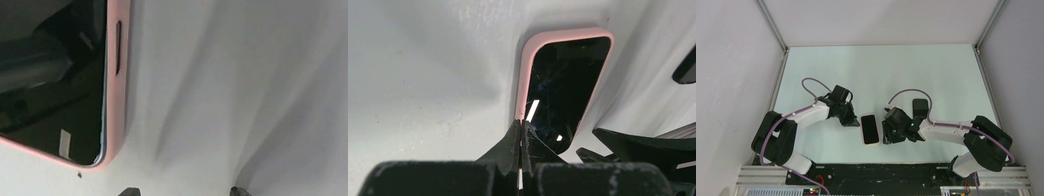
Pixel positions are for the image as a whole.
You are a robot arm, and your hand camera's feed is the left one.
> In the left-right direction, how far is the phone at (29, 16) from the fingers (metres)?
Left by 0.058 m.
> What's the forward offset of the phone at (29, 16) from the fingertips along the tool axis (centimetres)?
Roughly 4.6 cm.
